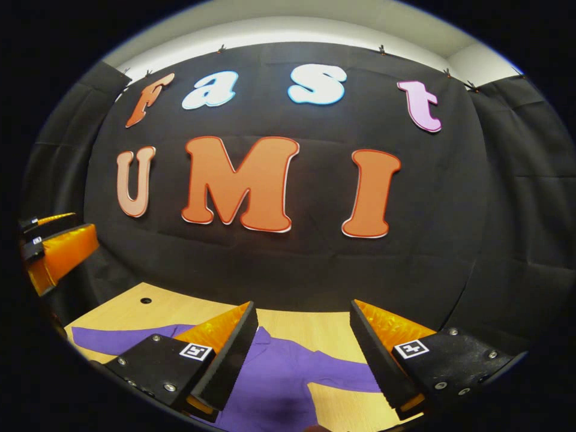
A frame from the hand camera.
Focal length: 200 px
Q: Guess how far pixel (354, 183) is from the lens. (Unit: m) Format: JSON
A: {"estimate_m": 0.526}
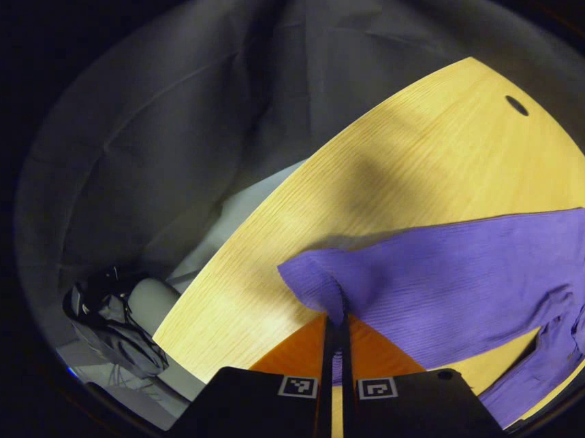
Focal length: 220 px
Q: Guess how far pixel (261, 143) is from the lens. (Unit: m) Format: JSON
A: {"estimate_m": 0.728}
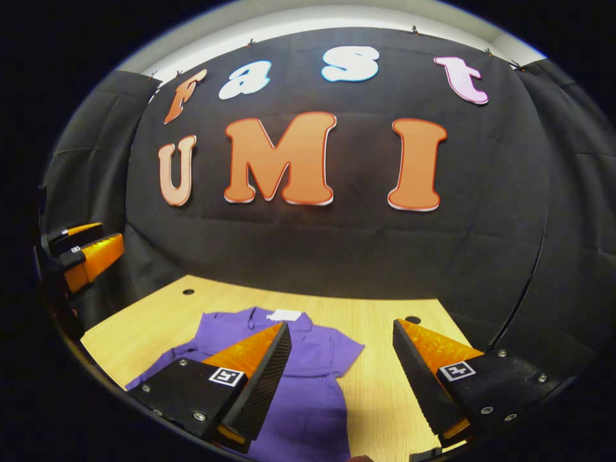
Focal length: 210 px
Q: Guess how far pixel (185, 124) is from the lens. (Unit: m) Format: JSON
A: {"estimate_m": 0.584}
